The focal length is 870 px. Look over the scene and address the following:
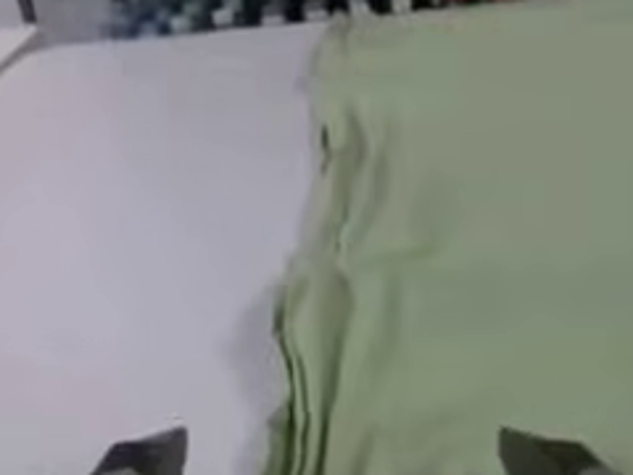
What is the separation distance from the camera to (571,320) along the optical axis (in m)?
0.287

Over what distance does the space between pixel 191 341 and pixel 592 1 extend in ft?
1.297

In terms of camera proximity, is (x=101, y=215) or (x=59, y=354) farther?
(x=101, y=215)

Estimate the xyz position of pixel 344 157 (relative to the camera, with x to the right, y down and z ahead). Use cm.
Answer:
(1.3, -3.8, 41.5)

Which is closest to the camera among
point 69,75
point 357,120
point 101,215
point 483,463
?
point 483,463

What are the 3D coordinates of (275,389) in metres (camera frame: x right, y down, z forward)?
(-0.013, 0.048, 0.278)

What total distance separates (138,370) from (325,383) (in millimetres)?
68

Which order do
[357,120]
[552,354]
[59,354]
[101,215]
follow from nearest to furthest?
[552,354]
[59,354]
[101,215]
[357,120]

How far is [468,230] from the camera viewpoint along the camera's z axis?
1.134ft

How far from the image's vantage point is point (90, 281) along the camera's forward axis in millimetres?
350

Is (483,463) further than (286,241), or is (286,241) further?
(286,241)

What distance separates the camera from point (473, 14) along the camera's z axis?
23.03 inches

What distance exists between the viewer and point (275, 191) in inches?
15.79

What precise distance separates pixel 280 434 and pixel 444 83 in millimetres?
282

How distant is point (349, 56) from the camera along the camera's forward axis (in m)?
0.546

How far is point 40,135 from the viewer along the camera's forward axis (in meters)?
0.500

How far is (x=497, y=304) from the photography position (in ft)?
0.981

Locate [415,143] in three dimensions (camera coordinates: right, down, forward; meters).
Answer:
(0.047, -0.045, 0.421)

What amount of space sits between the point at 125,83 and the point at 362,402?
36.1cm

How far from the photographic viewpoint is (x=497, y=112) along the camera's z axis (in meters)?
0.444

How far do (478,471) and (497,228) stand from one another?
0.128m

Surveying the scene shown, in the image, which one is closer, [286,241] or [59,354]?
[59,354]

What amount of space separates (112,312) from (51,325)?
0.90 inches
